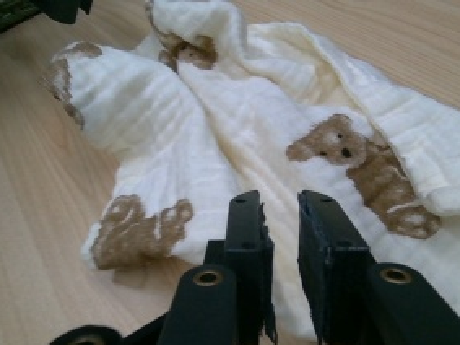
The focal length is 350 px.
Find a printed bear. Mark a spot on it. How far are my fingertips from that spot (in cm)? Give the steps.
Where the fingertips would meet: pixel (277, 222), depth ≈ 11.2 cm
Printed bear: pixel (332, 142), depth ≈ 16.2 cm
Ahead = object depth − fingertip depth = 16.2 − 11.2 = 5.0 cm
Right of the fingertips ≈ 2.9 cm
Down from the fingertips ≈ -3.3 cm
Distance = √(ahead² + right² + down²) = √(5.0² + 2.9² + (-3.3)²) = 6.7 cm
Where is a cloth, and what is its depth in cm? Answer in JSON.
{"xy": [236, 109], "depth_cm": 17.7}
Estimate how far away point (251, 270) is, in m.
0.073
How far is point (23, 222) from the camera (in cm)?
19.5
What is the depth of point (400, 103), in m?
0.167
